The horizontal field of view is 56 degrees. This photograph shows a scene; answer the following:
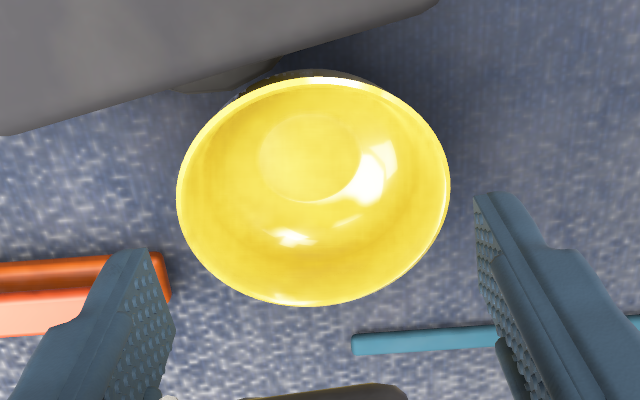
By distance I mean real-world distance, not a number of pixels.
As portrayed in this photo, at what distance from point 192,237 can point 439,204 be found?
0.243ft

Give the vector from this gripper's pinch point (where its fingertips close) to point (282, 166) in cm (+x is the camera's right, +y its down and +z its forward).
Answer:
(-1.1, -2.8, 4.3)

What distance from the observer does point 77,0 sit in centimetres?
14.0

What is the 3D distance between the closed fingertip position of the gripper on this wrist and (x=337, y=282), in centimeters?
4.5

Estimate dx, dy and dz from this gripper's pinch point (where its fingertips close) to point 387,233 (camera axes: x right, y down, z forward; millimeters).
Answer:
(24, -6, 44)

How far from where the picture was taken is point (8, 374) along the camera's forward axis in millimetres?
253

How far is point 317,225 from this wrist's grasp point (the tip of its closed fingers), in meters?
0.054

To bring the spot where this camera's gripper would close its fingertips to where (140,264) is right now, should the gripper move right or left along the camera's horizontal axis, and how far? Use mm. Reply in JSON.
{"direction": "left", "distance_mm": 43}

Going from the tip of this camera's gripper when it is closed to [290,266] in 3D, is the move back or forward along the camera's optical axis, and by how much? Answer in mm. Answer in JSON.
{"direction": "forward", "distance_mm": 47}

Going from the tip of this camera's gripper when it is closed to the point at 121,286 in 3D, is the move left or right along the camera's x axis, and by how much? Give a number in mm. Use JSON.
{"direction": "left", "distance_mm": 45}

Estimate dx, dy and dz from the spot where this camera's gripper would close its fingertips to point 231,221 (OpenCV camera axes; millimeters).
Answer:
(-28, -10, 42)

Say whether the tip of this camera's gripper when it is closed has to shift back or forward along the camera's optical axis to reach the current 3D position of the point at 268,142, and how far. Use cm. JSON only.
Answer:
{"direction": "forward", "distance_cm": 3.7}

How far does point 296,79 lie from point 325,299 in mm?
77

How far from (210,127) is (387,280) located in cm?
7.6

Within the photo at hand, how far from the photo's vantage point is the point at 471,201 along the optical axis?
21.8 centimetres

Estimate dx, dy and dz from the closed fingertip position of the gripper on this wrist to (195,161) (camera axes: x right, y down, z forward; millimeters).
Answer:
(-33, -28, 9)

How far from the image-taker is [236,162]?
0.195m

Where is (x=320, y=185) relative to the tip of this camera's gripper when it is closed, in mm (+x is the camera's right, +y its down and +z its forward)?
(1, -22, 48)

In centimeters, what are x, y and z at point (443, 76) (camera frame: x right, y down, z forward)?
(4.0, -4.0, 19.6)

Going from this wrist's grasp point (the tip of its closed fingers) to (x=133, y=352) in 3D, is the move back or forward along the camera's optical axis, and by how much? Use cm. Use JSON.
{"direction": "back", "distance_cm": 2.2}
